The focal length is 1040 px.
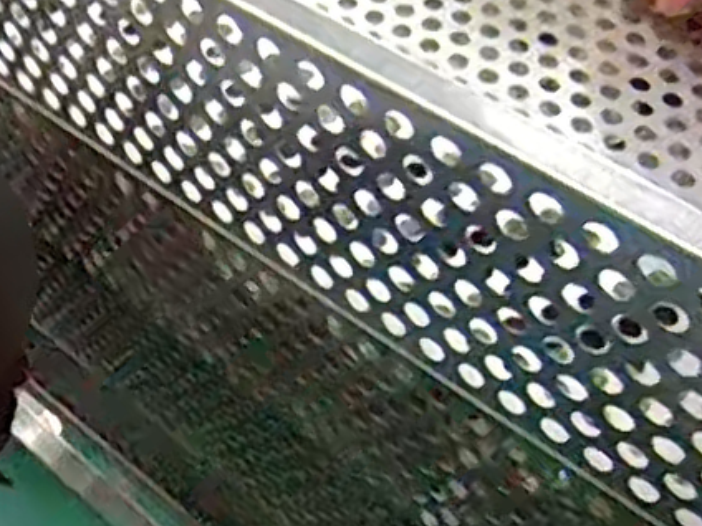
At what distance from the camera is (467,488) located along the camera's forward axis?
553 millimetres

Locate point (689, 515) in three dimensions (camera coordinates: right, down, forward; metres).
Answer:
(0.135, 0.099, 0.440)

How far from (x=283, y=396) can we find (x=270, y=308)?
87 mm

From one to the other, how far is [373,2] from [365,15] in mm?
13

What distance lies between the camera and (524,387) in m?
0.456

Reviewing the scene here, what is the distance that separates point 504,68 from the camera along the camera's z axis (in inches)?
24.79

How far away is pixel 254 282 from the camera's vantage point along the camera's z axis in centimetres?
55.6

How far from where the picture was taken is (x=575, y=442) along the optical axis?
458mm

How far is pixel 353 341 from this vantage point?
0.526 meters

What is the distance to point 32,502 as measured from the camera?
59.62 inches

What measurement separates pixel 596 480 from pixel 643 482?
0.026 metres

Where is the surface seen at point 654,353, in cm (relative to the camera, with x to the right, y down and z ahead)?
(10.8, 3.1, 38.3)

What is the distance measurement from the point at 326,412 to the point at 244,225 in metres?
0.147

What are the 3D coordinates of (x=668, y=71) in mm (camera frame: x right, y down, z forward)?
(193, -119, 638)

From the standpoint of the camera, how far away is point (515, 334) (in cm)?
43.2

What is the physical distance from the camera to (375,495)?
2.111 ft
